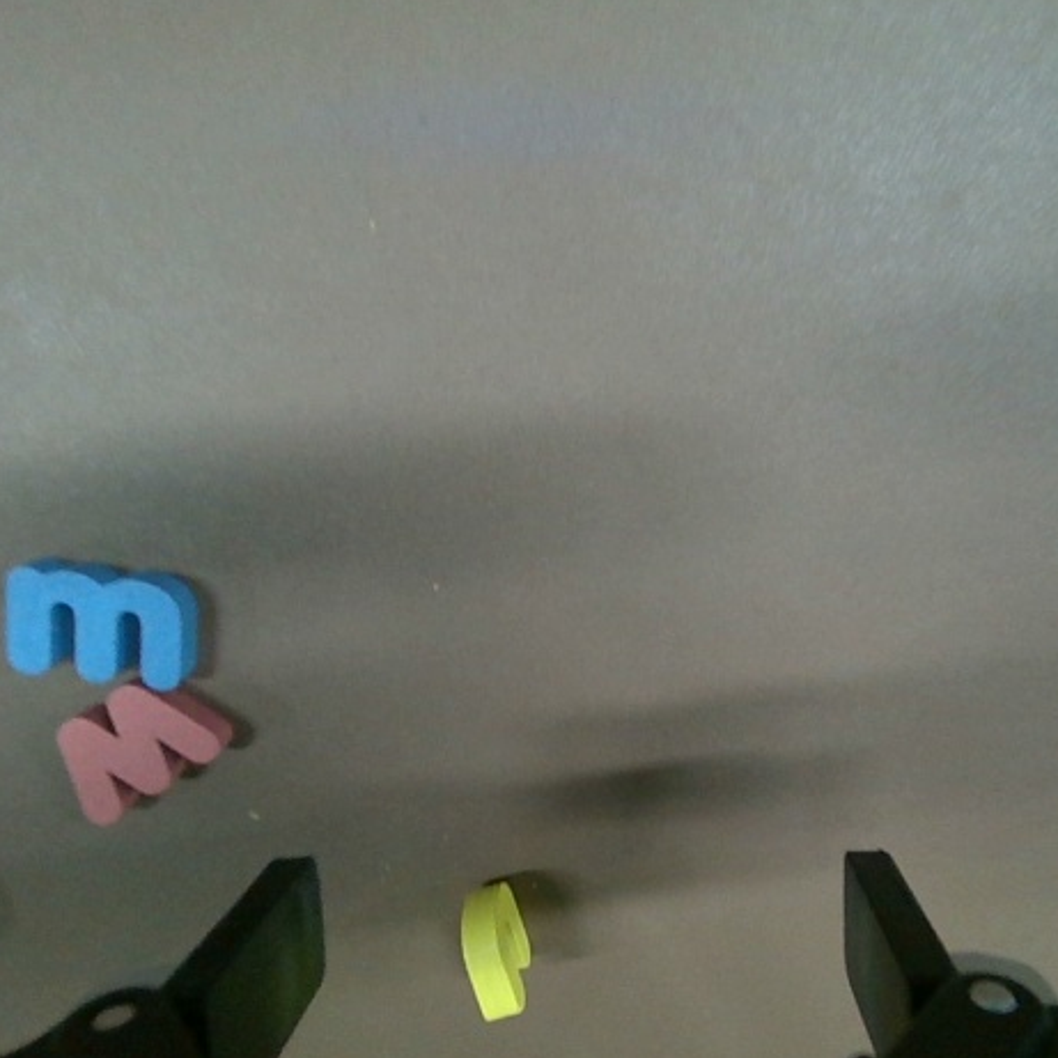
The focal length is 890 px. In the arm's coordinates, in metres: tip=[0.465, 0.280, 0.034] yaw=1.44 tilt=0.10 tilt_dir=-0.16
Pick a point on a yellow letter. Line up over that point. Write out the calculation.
Yellow letter: pixel (494, 946)
Where the gripper would land: (594, 767)
Gap right in the image ≈ -0.022 m
Gap up in the image ≈ -0.031 m
Image right, in the arm's axes = (cos(yaw), sin(yaw)) = (cos(1.44), sin(1.44)) = (0.130, 0.991)
Image up, in the arm's axes = (-sin(yaw), cos(yaw)) = (-0.991, 0.130)
Move = gap right * image right + gap up * image up = -0.022 * (0.130, 0.991) + (-0.031) * (-0.991, 0.130) = (0.028, -0.026) m
Goal = tip + move = (0.465, 0.280) + (0.028, -0.026) = (0.493, 0.254) m
Distance to move = sqrt(0.028^2 + (-0.026)^2) = 0.038 m
Lined up before moving (within 0.02 m)? 0.038 >= 0.02, so no
